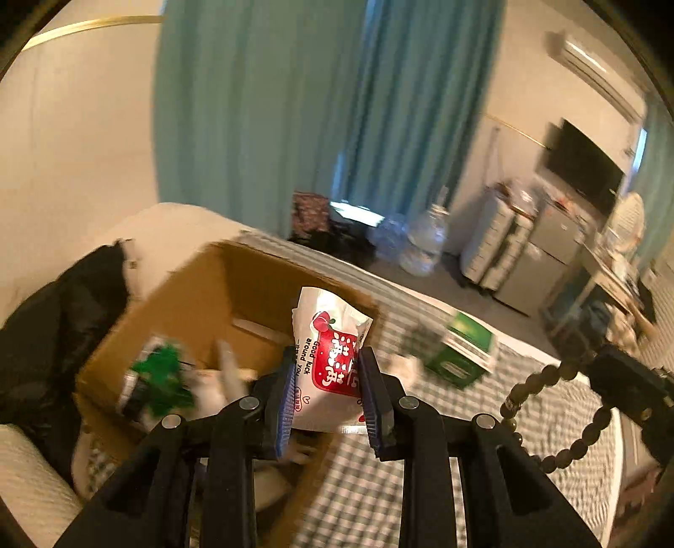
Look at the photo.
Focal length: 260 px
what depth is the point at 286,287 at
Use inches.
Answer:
~12.1 inches
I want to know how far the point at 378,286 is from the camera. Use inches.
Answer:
~18.3 inches
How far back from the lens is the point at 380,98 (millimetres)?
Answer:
~1468 millimetres
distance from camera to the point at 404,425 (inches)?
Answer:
~2.8 inches
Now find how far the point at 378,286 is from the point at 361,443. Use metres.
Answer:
~0.275 metres
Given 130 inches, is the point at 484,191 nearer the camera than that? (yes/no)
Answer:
yes
